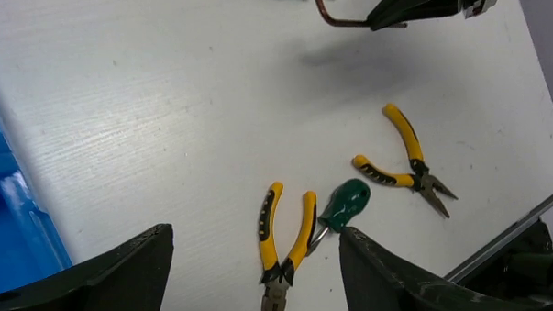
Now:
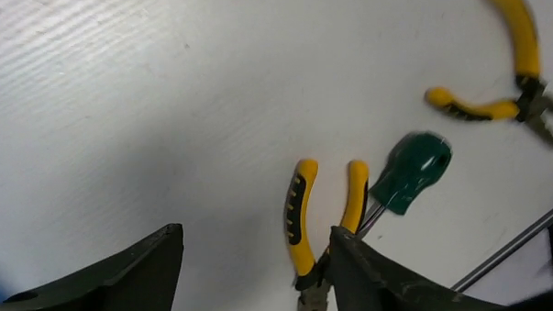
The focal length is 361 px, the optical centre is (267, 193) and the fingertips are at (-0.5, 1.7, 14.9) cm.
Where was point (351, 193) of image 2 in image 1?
[305, 213]
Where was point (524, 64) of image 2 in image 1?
[413, 154]
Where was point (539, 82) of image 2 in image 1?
[424, 165]
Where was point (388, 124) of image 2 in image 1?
[328, 174]
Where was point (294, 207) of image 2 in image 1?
[266, 211]
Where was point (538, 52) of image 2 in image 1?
[420, 148]
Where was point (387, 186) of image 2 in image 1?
[329, 211]
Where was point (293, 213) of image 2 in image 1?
[264, 216]
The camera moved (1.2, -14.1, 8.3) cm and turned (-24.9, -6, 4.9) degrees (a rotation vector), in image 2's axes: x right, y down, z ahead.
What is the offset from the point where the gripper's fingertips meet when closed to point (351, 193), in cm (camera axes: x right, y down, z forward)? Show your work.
Same point in image 1: (305, 213)
Lens distortion: small
Without the rotation = (305, 213) rotated by (24.9, 6, -4.9) degrees = (343, 42)
Disparity in y = 42 - 193 = -151 px
Pixels from centre = 42 - 193 = -151 px
Depth = (focal length * move down - pixels from centre * move ahead) / disparity = (361 * (-14.1) - (-151) * 8.3) / (-151) = (-5090.1 - (-1253.3)) / (-151) = -3836.8 / (-151) = 25.4 cm
Right of the camera = (x - centre x) * depth / focal length = (351 - 267) * 25.4 / 361 = 5.9 cm
Down from the camera = (y - centre y) * depth / focal length = (193 - 193) * 25.4 / 361 = 0.0 cm
From the fingertips = (right, down, depth) - fingertips = (5.9, 0.0, 25.4) - (-0.5, 1.7, 14.9) = (6.4, -1.7, 10.5) cm
Between the fingers? no
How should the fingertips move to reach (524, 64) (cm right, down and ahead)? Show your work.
Same point in image 1: (413, 154)
Lens distortion: small
Without the rotation = (413, 154) rotated by (24.9, 6, -4.9) degrees = (478, -51)
Disparity in y = -51 - 64 = -115 px
Pixels from centre = -51 - 193 = -244 px
Depth = (focal length * move down - pixels from centre * move ahead) / disparity = (361 * (-14.1) - (-244) * 8.3) / (-115) = (-5090.1 - (-2025.2)) / (-115) = -3064.9 / (-115) = 26.7 cm
Right of the camera: about 19.3 cm
Down from the camera: about -9.6 cm
From the fingertips = (right, down, depth) - fingertips = (19.3, -9.6, 26.7) - (-0.5, 1.7, 14.9) = (19.8, -11.3, 11.8) cm
Between the fingers? no
